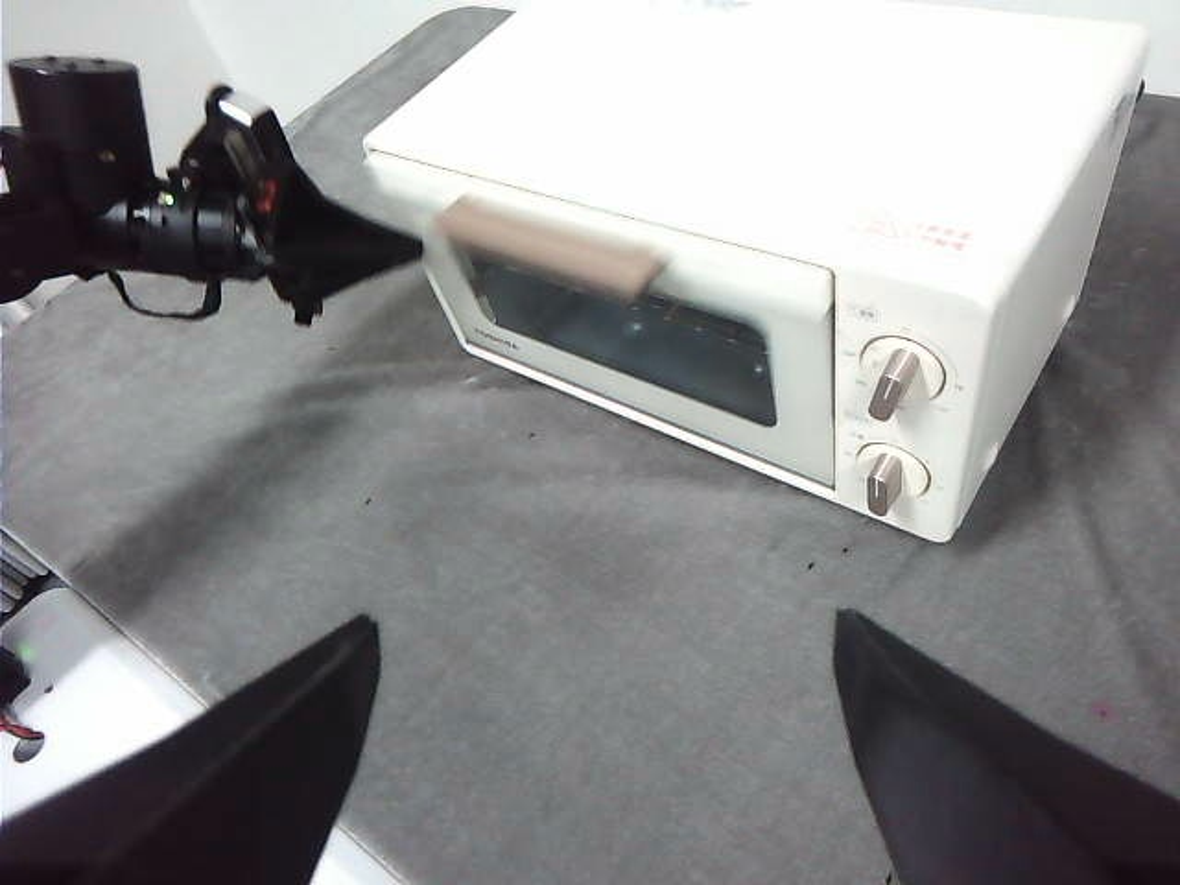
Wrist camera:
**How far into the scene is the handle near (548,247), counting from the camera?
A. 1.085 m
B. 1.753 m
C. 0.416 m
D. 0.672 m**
C

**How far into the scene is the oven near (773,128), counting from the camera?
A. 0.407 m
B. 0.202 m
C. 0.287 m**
A

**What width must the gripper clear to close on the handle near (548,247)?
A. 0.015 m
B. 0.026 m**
B

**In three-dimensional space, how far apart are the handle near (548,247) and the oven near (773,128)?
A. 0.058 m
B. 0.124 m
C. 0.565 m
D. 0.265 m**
B

